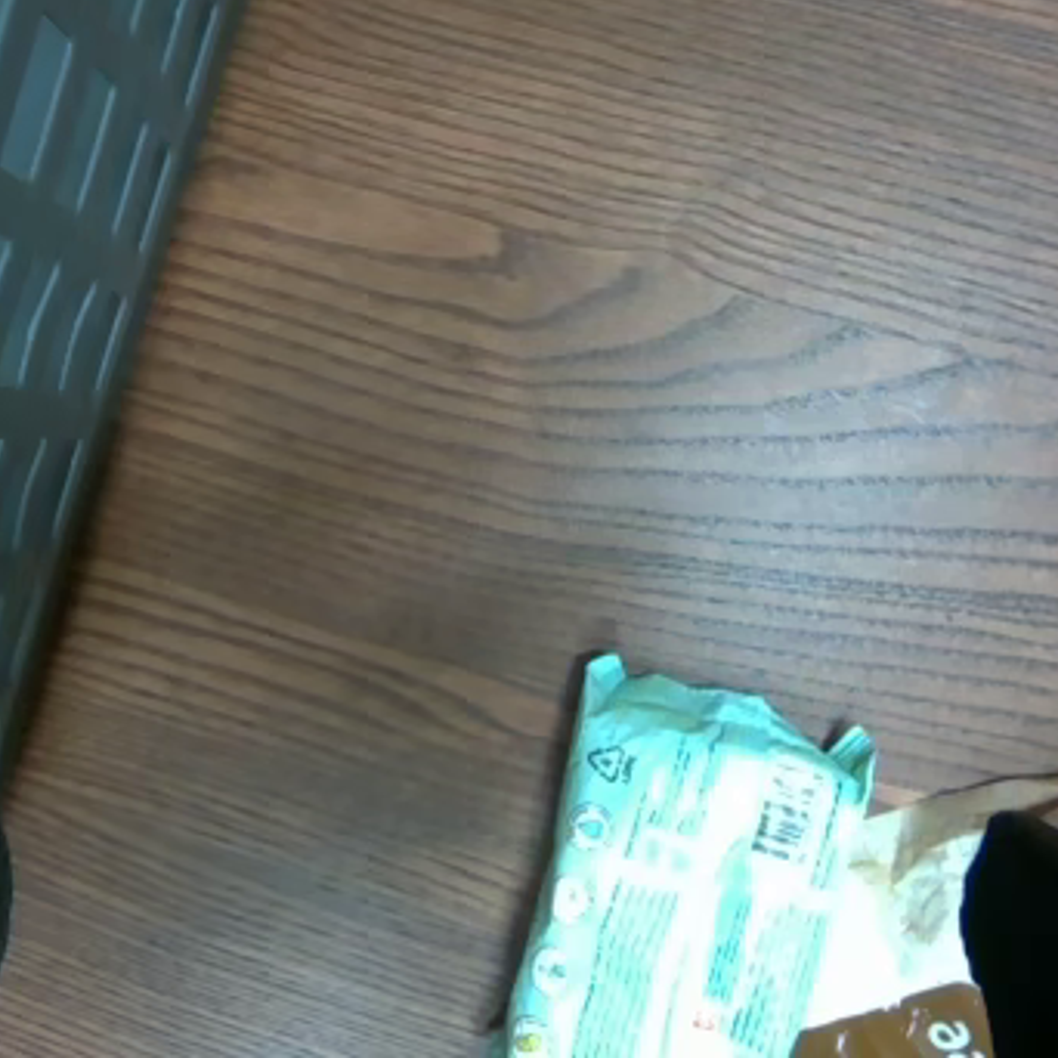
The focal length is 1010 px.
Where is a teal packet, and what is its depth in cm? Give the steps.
Pixel: (709, 815)
Endpoints: (554, 854), (828, 920)
Size in pixels = √((828 − 554)² + (920 − 854)²) = 282 px
True size ≈ 7.1 cm
Distance from the camera = focal length × true size ÷ size in pixels = 1010 × 7.1 ÷ 282 = 25.4 cm
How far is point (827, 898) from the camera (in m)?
0.254
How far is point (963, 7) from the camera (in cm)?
27.1
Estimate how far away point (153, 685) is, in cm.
29.1
